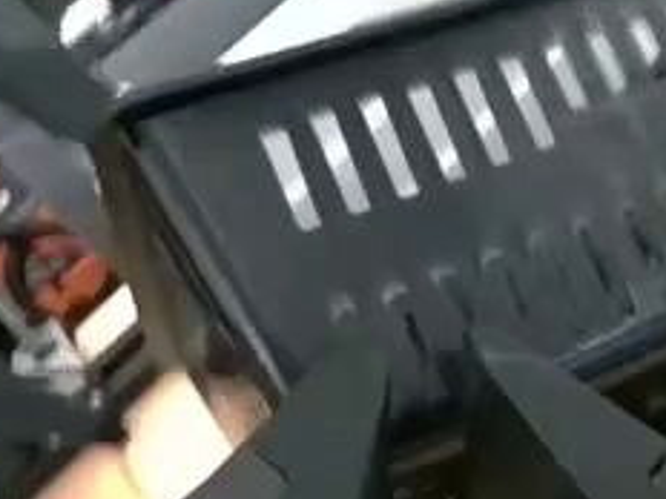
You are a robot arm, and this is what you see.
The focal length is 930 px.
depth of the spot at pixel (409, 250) Depth: 5.3 inches.
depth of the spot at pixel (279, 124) Depth: 5.3 inches.
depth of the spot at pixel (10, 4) Depth: 6.1 inches.
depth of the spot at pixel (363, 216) Depth: 5.3 inches.
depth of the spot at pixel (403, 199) Depth: 5.4 inches.
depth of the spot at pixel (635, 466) Depth: 2.8 inches.
